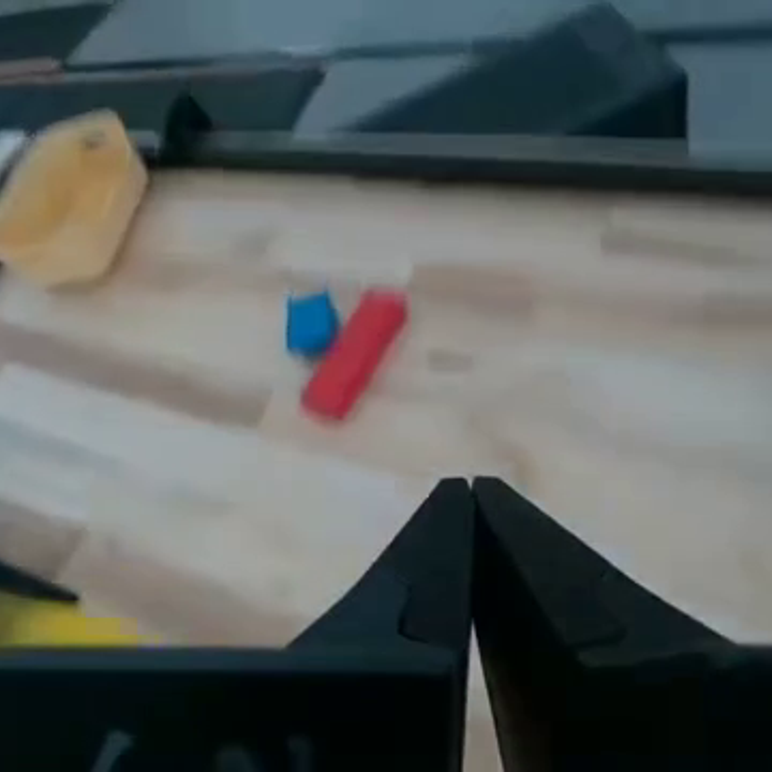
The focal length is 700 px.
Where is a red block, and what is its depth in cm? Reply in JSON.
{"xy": [367, 333], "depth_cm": 44.8}
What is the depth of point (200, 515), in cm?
42.8
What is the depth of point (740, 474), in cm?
34.2
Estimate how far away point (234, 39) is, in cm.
269.7
